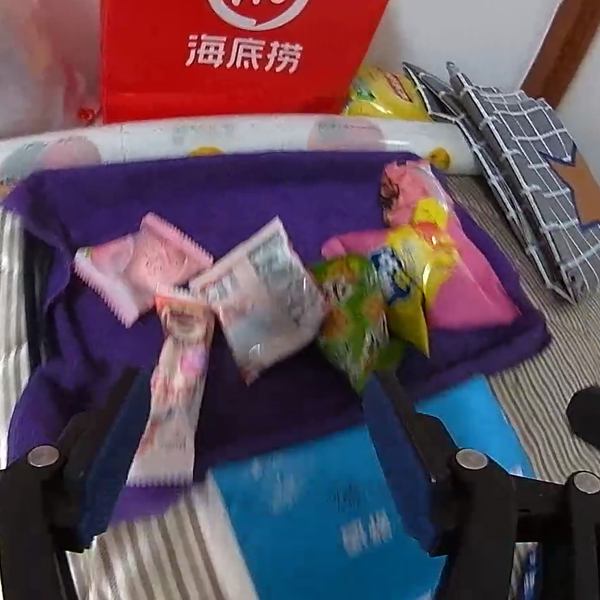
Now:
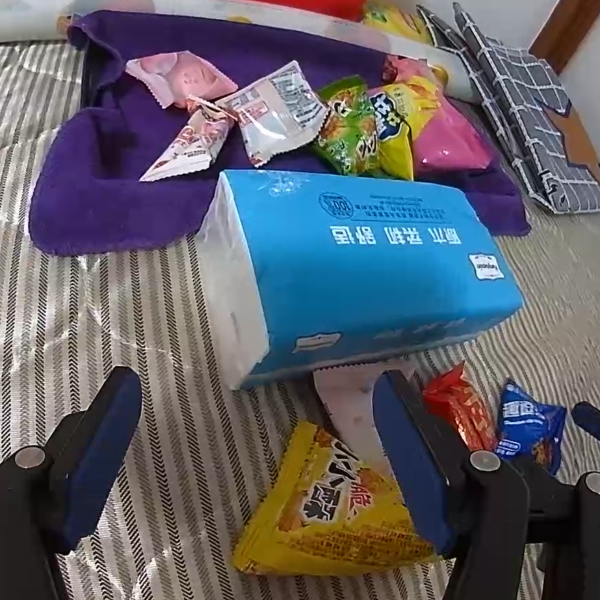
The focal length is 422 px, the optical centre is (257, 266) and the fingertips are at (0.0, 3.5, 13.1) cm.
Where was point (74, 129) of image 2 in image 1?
[31, 404]
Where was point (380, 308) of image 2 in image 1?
out of view
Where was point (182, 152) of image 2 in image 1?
[160, 440]
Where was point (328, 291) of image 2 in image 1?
out of view
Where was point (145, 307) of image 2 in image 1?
[154, 583]
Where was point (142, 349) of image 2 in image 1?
out of view
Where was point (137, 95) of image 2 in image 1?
[95, 302]
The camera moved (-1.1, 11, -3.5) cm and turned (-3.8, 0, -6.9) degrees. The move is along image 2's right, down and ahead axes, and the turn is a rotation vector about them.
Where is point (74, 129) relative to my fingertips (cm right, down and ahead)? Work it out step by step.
Match in image 1: (31, 404)
Lens distortion: too large to triangulate
Depth by eye: about 19.3 cm
Right of the camera: about -9.3 cm
Down from the camera: about -7.0 cm
Offset = (right, down, depth) - fingertips = (-9.3, -7.0, 19.3) - (0.0, 3.5, 13.1) = (-9.3, -10.5, 6.2) cm
Between the fingers? no
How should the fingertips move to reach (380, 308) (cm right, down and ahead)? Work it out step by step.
Match in image 1: out of view, so can't triangulate
Depth by eye: about 16.2 cm
Right of the camera: about 4.9 cm
Down from the camera: about 1.7 cm
Offset = (right, down, depth) - fingertips = (4.9, 1.7, 16.2) - (0.0, 3.5, 13.1) = (4.9, -1.8, 3.1) cm
Between the fingers? no
